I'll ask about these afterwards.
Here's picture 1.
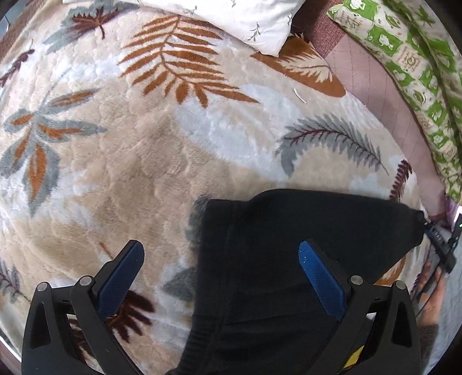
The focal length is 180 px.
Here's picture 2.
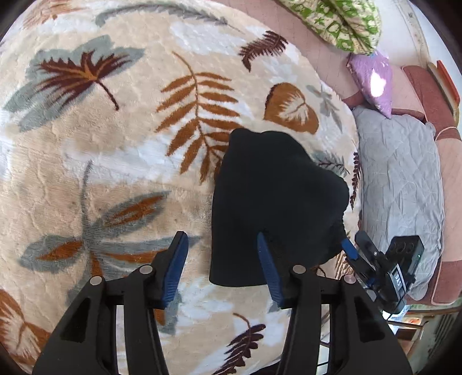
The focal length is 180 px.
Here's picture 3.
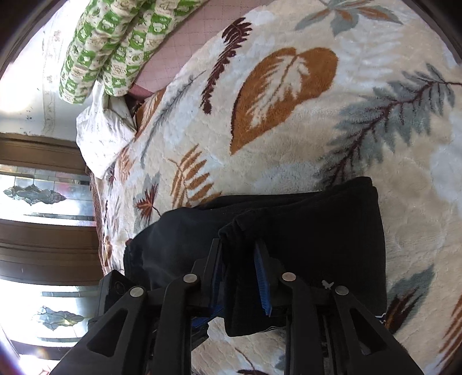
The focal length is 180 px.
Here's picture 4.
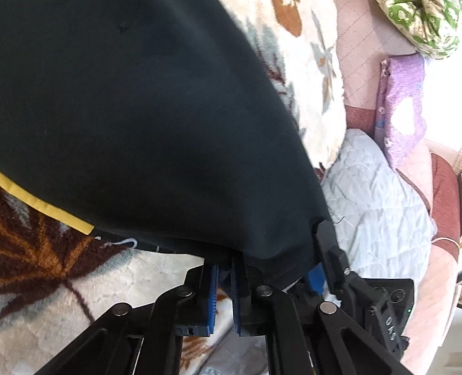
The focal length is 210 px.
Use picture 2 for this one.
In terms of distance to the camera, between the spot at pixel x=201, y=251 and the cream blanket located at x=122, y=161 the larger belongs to the spot at pixel x=201, y=251.
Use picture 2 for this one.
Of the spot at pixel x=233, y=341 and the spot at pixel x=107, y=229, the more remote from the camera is the spot at pixel x=233, y=341.
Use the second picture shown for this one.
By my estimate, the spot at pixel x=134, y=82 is 5 inches from the camera.
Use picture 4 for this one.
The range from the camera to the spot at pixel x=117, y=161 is 3 inches.
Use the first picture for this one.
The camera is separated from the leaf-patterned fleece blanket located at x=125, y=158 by 5 inches.
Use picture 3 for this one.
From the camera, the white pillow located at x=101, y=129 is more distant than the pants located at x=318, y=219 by 11 inches.
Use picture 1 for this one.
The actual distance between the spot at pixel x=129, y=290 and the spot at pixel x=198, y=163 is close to 5 inches.
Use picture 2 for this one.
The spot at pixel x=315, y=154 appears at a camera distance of 11 inches.
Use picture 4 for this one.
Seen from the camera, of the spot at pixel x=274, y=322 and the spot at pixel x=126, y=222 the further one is the spot at pixel x=126, y=222.
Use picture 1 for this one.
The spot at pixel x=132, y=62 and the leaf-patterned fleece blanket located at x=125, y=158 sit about 4 inches from each other.
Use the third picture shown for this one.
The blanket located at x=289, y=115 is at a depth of 6 inches.
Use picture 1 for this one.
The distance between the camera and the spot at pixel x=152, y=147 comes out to 5 inches.
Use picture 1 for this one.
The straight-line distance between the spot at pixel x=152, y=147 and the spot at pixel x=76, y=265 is 5 inches.
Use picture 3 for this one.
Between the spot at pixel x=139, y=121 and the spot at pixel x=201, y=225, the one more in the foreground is the spot at pixel x=201, y=225.
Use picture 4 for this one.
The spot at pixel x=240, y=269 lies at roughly 4 inches from the camera.
